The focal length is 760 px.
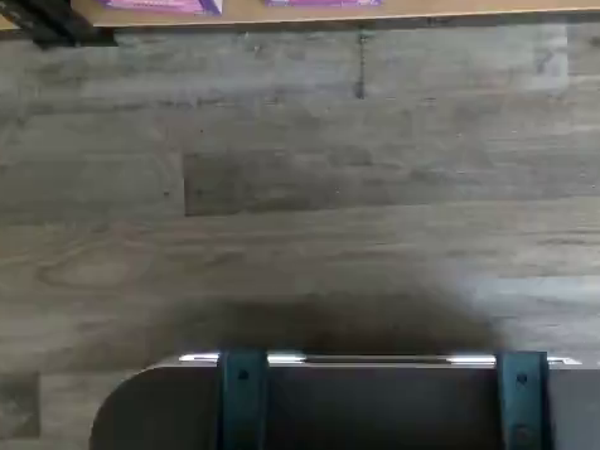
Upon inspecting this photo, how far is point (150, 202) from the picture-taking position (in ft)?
3.289

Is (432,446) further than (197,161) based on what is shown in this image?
No

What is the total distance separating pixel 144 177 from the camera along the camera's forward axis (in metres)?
1.004

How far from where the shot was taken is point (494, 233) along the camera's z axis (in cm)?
97.2

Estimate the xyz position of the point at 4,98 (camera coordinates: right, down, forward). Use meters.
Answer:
(-0.386, -0.164, 1.021)

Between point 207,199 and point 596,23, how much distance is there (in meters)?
0.551

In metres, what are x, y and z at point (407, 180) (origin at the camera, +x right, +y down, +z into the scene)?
(0.140, -0.057, 0.982)

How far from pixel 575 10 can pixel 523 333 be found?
1.320 feet

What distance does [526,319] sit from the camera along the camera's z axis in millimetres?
966

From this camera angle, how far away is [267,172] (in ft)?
3.261

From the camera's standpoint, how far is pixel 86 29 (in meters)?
0.952

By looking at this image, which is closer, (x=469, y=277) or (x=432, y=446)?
(x=432, y=446)

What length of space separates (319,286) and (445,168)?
8.82 inches

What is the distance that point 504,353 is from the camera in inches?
24.62

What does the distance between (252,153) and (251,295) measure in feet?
0.609

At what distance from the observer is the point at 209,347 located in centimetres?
98.8

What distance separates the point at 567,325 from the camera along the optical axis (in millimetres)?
964

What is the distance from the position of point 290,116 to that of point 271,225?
0.470 feet

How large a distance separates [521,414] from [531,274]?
38.8 centimetres

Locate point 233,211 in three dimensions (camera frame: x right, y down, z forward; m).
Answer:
(-0.086, -0.018, 0.994)
